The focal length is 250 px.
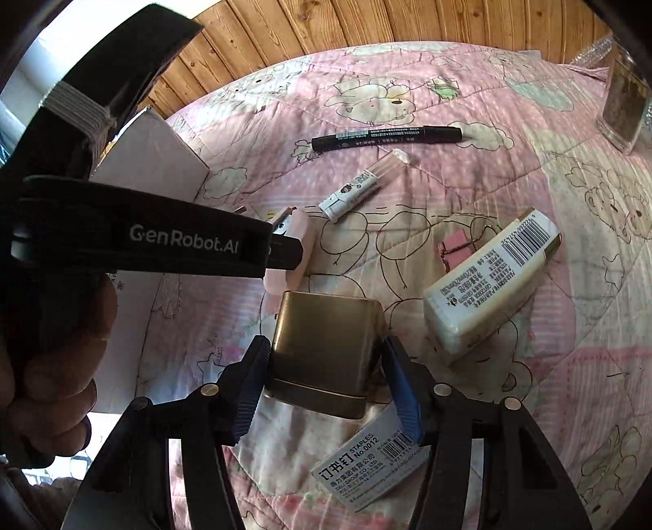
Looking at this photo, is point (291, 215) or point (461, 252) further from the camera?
point (291, 215)

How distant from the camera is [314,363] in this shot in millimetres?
100

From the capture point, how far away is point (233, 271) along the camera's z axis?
0.227 feet

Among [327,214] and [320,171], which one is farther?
[320,171]

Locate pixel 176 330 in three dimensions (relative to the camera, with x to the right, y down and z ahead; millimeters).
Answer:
(-131, 47, 189)

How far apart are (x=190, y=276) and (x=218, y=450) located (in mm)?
189

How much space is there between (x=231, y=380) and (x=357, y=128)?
0.231 m

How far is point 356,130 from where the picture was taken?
0.688 feet

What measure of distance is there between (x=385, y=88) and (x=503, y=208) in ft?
0.662

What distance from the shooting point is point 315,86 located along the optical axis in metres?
0.274

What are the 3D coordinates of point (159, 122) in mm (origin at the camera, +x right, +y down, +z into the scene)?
(-172, -159, 179)

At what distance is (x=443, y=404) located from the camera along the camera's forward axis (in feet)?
0.219

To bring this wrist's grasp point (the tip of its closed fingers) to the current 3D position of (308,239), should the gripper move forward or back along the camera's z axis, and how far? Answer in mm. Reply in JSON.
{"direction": "forward", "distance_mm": 34}

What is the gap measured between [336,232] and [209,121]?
0.367 m

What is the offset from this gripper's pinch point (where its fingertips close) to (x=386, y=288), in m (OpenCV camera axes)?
(0.035, -0.029, 0.017)

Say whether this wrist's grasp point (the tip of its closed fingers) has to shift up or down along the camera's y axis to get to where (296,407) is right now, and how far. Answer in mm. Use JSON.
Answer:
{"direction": "down", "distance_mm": 42}

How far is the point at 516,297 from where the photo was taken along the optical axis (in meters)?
0.082

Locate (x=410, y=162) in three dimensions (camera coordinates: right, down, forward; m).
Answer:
(0.067, -0.090, 0.175)

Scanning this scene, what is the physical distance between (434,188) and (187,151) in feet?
0.835

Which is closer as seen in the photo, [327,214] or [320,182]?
[327,214]

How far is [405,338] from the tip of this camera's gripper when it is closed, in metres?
0.043

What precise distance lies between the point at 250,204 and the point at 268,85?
0.289 metres

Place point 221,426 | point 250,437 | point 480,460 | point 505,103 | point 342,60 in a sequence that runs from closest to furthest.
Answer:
1. point 221,426
2. point 480,460
3. point 250,437
4. point 505,103
5. point 342,60

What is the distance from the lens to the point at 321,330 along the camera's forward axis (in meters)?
0.104

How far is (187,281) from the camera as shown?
205 millimetres

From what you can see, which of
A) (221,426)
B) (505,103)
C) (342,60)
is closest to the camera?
(221,426)

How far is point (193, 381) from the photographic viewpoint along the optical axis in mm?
164
